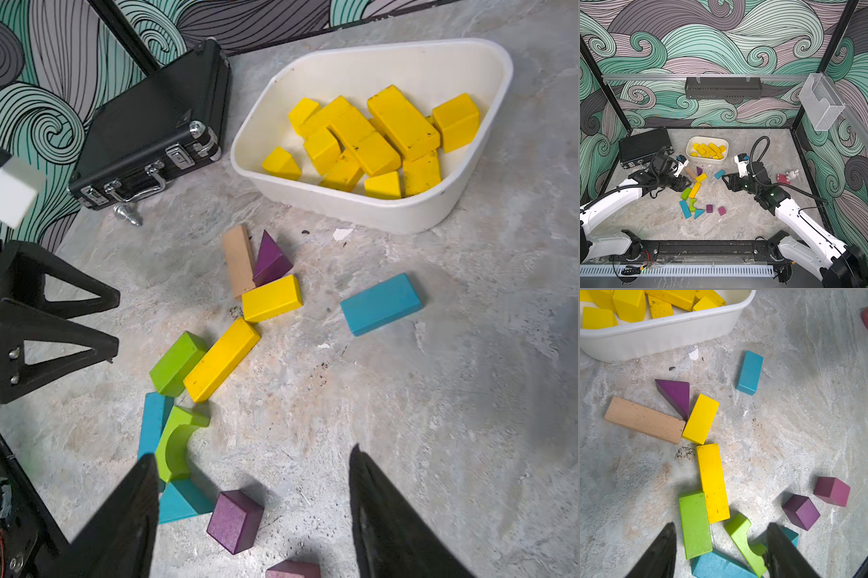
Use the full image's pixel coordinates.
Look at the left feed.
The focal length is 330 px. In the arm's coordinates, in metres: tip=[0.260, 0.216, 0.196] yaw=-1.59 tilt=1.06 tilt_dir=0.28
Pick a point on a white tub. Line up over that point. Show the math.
White tub: pixel (375, 210)
Going straight down, the gripper lands at: (368, 481)
Offset right in the image ≈ 0.049 m
Offset up in the image ≈ 0.180 m
Image right, in the arm's axes = (cos(yaw), sin(yaw)) = (cos(-1.59), sin(-1.59)) = (-0.019, -1.000)
Image up, in the arm's axes = (-sin(yaw), cos(yaw)) = (1.000, -0.019)
Move = offset right × image right + offset up × image up = 0.049 × (-0.019, -1.000) + 0.180 × (1.000, -0.019) = (0.179, -0.052) m
Target = tip + move = (0.260, 0.216) + (0.179, -0.052) = (0.439, 0.164) m
Length of the move = √(0.179² + (-0.052)²) = 0.186 m
Lined up before moving (within 0.02 m)? 0.186 ≥ 0.02, so no
